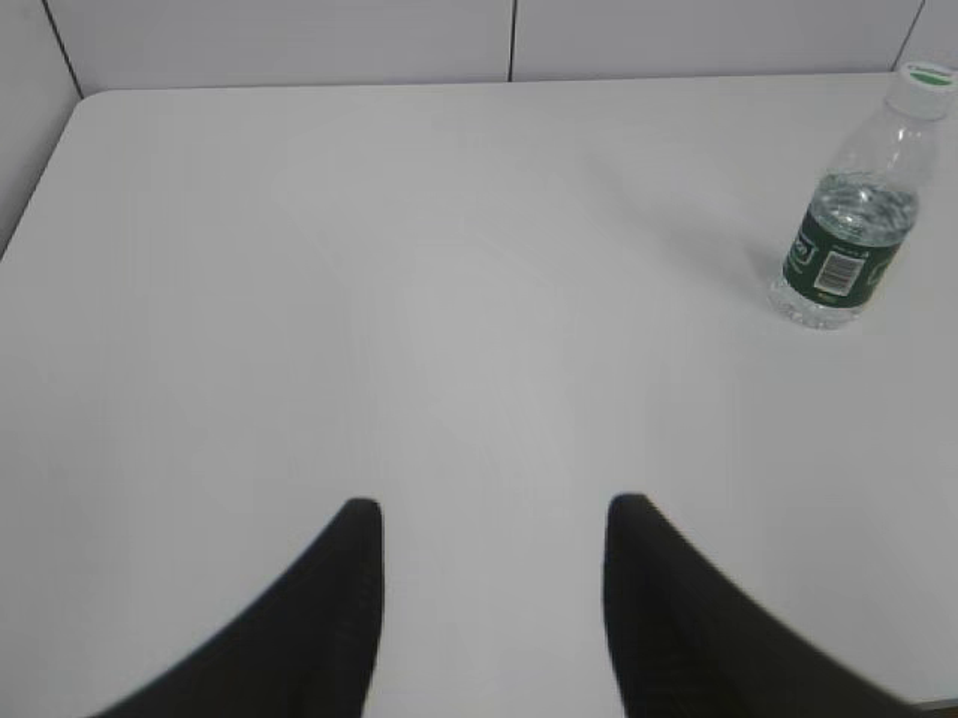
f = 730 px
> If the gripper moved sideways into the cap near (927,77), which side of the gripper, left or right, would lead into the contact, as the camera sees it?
right
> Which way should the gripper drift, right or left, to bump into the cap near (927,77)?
right
